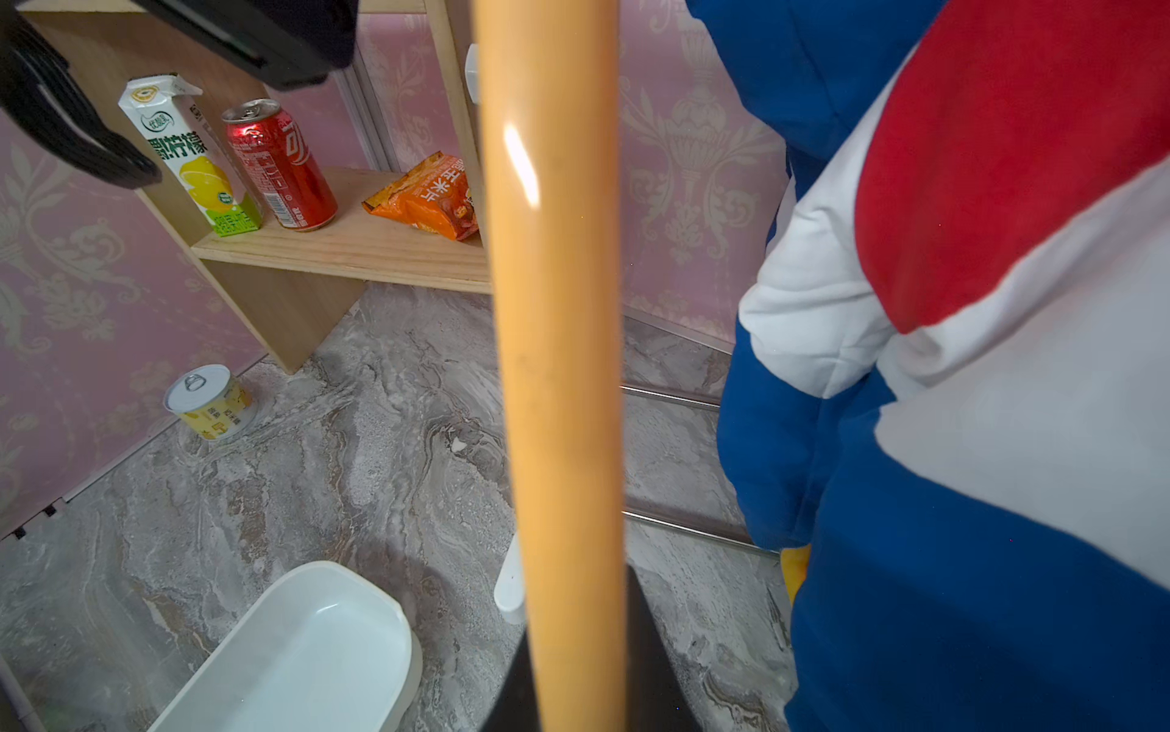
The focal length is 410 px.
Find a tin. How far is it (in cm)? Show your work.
Location: (265, 138)
Endpoints: (253, 180), (308, 148)
Apparent size = sqrt((308 - 253)**2 + (180 - 148)**2) = 64 px
True size ~ 6.4 cm
Distance from the camera = focal length * true size / apparent size = 410 * 6.4 / 64 = 41.0 cm
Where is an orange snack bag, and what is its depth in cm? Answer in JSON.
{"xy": [424, 199], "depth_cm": 43.4}
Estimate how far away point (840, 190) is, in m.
0.139
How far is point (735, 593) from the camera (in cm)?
42.0
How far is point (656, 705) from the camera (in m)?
0.060
